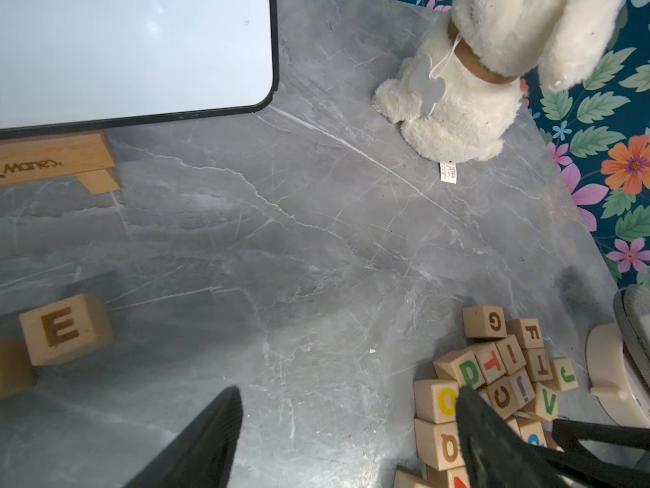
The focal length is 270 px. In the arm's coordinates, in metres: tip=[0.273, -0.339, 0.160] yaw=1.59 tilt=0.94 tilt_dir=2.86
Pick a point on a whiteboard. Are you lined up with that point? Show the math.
Whiteboard: at (80, 63)
Where the gripper would land if lowered straight down: (283, 385)
Error right in the picture ≈ -0.148 m
Error up in the picture ≈ 0.164 m
Picture right, in the arm's axes = (cos(yaw), sin(yaw)) = (cos(1.59), sin(1.59)) = (-0.019, 1.000)
Picture up, in the arm's axes = (-sin(yaw), cos(yaw)) = (-1.000, -0.019)
Move = error right × picture right + error up × picture up = -0.148 × (-0.019, 1.000) + 0.164 × (-1.000, -0.019) = (-0.161, -0.151) m
New position = tip + move = (0.273, -0.339) + (-0.161, -0.151) = (0.112, -0.490) m
Length of the move = √((-0.161)² + (-0.151)²) = 0.221 m
Lined up (within 0.02 m)? 0.221 ≥ 0.02, so no
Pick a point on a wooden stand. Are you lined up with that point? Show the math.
Wooden stand: at (48, 156)
Where the gripper would land if lowered straight down: (283, 385)
Error right in the picture ≈ -0.160 m
Error up in the picture ≈ 0.118 m
Picture right, in the arm's axes = (cos(yaw), sin(yaw)) = (cos(1.59), sin(1.59)) = (-0.019, 1.000)
Picture up, in the arm's axes = (-sin(yaw), cos(yaw)) = (-1.000, -0.019)
Move = error right × picture right + error up × picture up = -0.160 × (-0.019, 1.000) + 0.118 × (-1.000, -0.019) = (-0.115, -0.162) m
New position = tip + move = (0.273, -0.339) + (-0.115, -0.162) = (0.158, -0.501) m
Length of the move = √((-0.115)² + (-0.162)²) = 0.199 m
Lined up (within 0.02 m)? 0.199 ≥ 0.02, so no
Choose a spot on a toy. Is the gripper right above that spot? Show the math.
Toy: at (451, 95)
Where the gripper would land if lowered straight down: (283, 385)
Error right in the picture ≈ 0.132 m
Error up in the picture ≈ 0.258 m
Picture right, in the arm's axes = (cos(yaw), sin(yaw)) = (cos(1.59), sin(1.59)) = (-0.019, 1.000)
Picture up, in the arm's axes = (-sin(yaw), cos(yaw)) = (-1.000, -0.019)
Move = error right × picture right + error up × picture up = 0.132 × (-0.019, 1.000) + 0.258 × (-1.000, -0.019) = (-0.261, 0.127) m
New position = tip + move = (0.273, -0.339) + (-0.261, 0.127) = (0.012, -0.212) m
Length of the move = √((-0.261)² + 0.127²) = 0.290 m
Lined up (within 0.02 m)? 0.290 ≥ 0.02, so no
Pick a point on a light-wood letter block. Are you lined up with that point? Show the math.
Light-wood letter block: at (435, 393)
Where the gripper would land if lowered straight down: (283, 385)
Error right in the picture ≈ 0.125 m
Error up in the picture ≈ -0.007 m
Picture right, in the arm's axes = (cos(yaw), sin(yaw)) = (cos(1.59), sin(1.59)) = (-0.019, 1.000)
Picture up, in the arm's axes = (-sin(yaw), cos(yaw)) = (-1.000, -0.019)
Move = error right × picture right + error up × picture up = 0.125 × (-0.019, 1.000) + (-0.007) × (-1.000, -0.019) = (0.005, 0.125) m
New position = tip + move = (0.273, -0.339) + (0.005, 0.125) = (0.278, -0.214) m
Length of the move = √(0.005² + 0.125²) = 0.125 m
Lined up (within 0.02 m)? 0.125 ≥ 0.02, so no
